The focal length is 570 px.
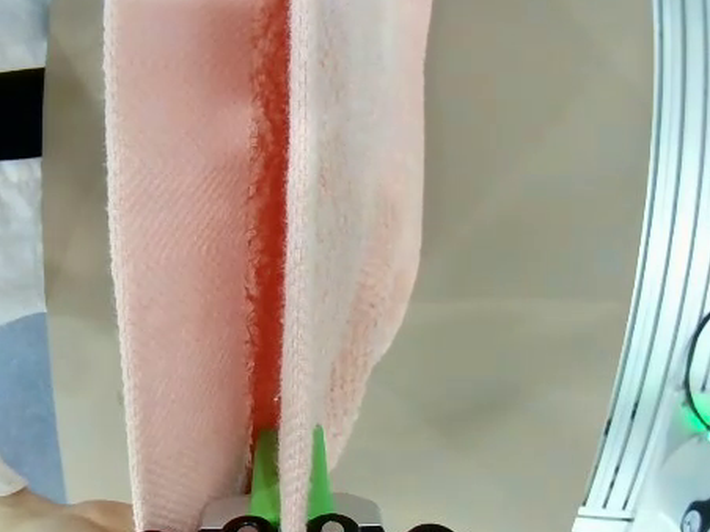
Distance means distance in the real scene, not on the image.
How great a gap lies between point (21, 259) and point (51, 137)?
0.451 feet

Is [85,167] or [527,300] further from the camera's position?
[85,167]

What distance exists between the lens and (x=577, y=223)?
47.1cm

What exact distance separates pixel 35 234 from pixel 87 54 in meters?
0.203

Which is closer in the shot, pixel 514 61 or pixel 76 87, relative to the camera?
pixel 514 61

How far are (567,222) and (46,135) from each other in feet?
1.714

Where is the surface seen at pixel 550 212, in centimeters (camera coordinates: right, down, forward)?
(16.9, -4.7, 47.4)

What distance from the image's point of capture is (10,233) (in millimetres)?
517

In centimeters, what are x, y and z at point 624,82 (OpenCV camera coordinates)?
(23.6, -16.1, 44.3)

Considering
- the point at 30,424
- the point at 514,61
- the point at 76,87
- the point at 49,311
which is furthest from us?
the point at 30,424

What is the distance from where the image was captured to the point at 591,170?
0.461 m

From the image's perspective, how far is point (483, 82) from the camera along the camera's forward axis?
0.464 meters

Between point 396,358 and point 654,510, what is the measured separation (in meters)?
0.442

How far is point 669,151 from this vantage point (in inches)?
22.65

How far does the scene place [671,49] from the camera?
55.3 centimetres

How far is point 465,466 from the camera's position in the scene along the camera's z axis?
0.524 metres

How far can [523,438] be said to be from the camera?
51.0cm

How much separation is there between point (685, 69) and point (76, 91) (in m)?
0.667

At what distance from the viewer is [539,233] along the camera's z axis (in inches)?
18.81

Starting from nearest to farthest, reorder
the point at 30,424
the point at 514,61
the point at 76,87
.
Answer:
1. the point at 514,61
2. the point at 76,87
3. the point at 30,424

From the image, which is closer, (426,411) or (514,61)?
(514,61)

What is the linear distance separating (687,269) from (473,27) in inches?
14.79

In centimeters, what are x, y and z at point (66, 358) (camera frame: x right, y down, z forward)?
(-32.3, 10.2, 57.8)
